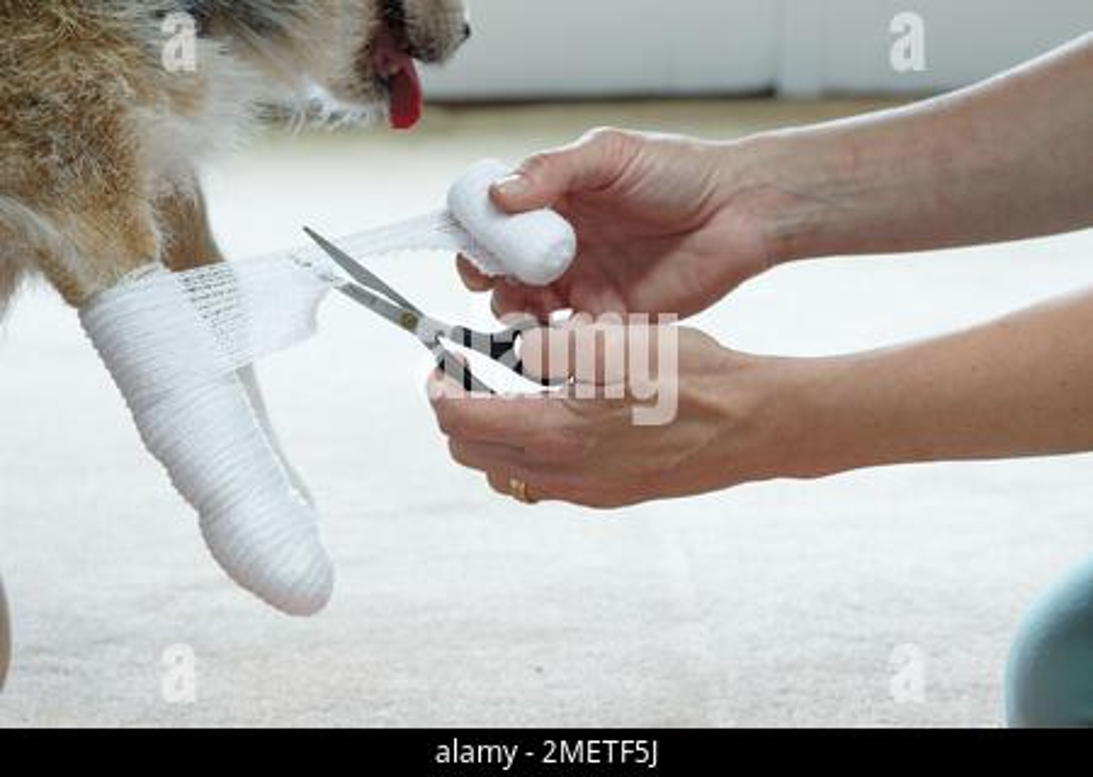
The direct distance between the roll of gauze at (511, 231) and the scissors at (431, 326) works out to 0.06 metres.
The camera depth at the scissors is 1.28 metres.
The distance from the camera to the roll of gauze is 1.29 metres.
